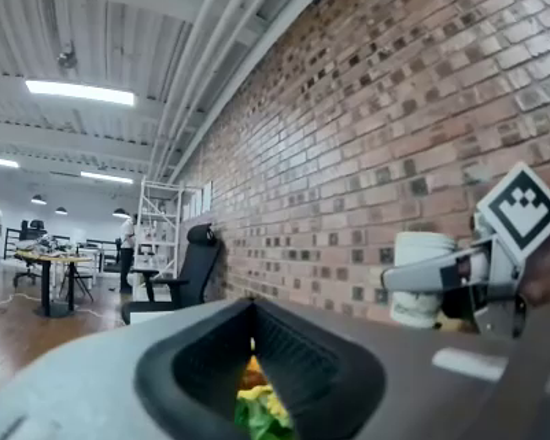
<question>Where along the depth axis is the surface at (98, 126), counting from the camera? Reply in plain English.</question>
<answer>Judging by eye, the surface at (98, 126) is 252.5 centimeters from the camera.</answer>
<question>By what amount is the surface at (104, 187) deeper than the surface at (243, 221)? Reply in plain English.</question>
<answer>In this image, the surface at (104, 187) is behind the surface at (243, 221) by roughly 247.4 centimeters.</answer>
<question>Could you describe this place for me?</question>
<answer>This looks like an open workshop or office with a long brick wall, a high pale ceiling and bright strip lights. A gripper's dark jaws are in the foreground near something green and yellow, while another gripper on the right is by a whitish container. Further back there are desks, a chair, a shelving rack and a person standing.</answer>
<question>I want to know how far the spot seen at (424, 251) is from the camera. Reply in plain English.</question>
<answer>The distance from the camera to the spot seen at (424, 251) is 19.9 centimeters.</answer>
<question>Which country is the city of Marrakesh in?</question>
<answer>Morocco</answer>
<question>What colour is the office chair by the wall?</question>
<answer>The office chair is black.</answer>
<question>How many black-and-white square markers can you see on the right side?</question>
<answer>There is one black-and-white square marker.</answer>
